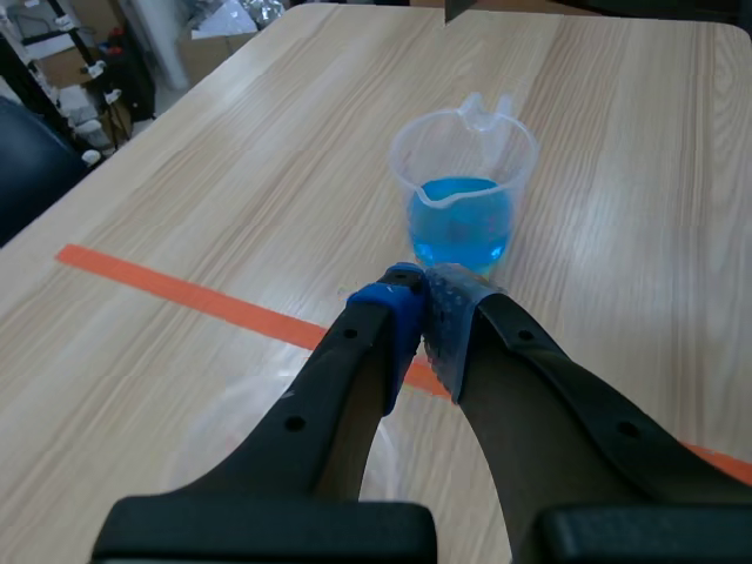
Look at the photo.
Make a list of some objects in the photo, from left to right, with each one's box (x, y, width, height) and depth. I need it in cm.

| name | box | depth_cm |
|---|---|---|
| dark blue chair | [0, 96, 88, 151] | 53.6 |
| cardboard box | [26, 35, 64, 53] | 184.4 |
| orange tape strip | [58, 244, 694, 241] | 35.1 |
| cardboard box | [99, 101, 34, 46] | 164.8 |
| cardboard box | [177, 29, 81, 57] | 175.6 |
| clear plastic measuring cup | [389, 93, 149, 182] | 35.2 |

